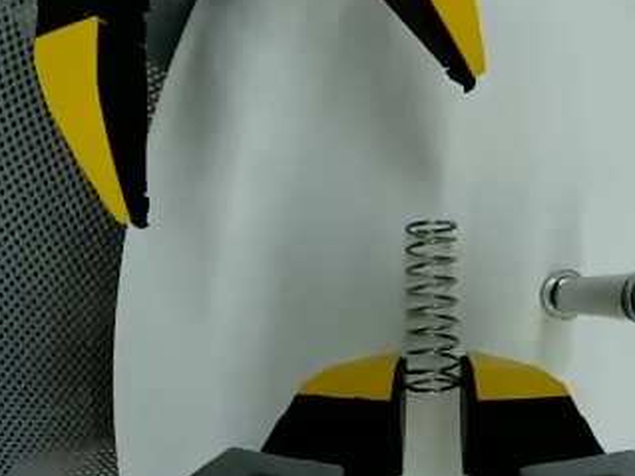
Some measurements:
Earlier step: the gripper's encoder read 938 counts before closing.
Okay, the bare metal pin at (612,293) versus point (510,90): which one's closer to the camera?
The bare metal pin at (612,293)
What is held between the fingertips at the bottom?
It is a thin metal coil spring.
Distance of point (363,277) from the lens in millimetres?
136 millimetres
How far is point (144,447) from the bare metal pin at (612,293) in millimetres?
174 millimetres
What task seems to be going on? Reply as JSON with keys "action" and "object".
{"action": "gripping", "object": "spring"}
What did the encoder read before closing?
The encoder read 938 counts before closing.
What's the z-distance of the spring at (432,285) from the camera in millimetres?
129 millimetres
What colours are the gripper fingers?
Yellow and black
